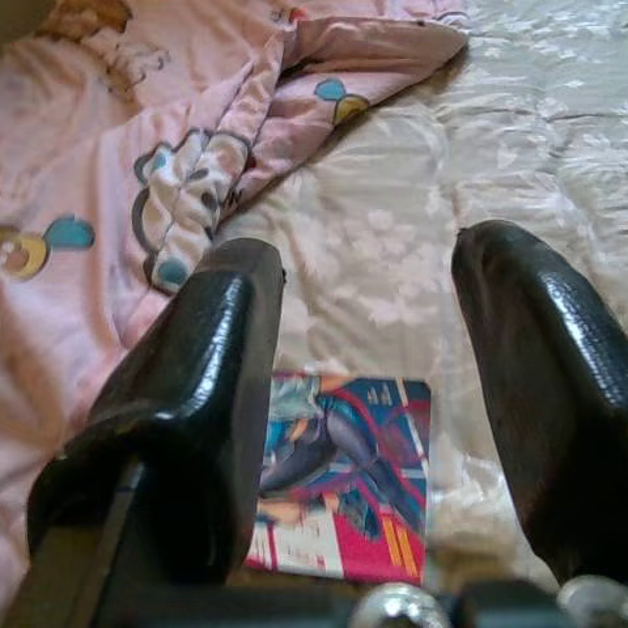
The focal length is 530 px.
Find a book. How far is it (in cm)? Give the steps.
Pixel: (343, 491)
Edge pixels: (334, 577), (345, 377)
Span in the image = √((345 − 334)² + (577 − 377)²) = 200 px
Actual span ≈ 14.3 cm
Depth = focal length × actual span / span in the image = 530 × 14.3 / 200 = 37.9 cm
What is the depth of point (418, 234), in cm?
54.0
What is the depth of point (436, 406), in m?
0.42
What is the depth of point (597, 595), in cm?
5.6
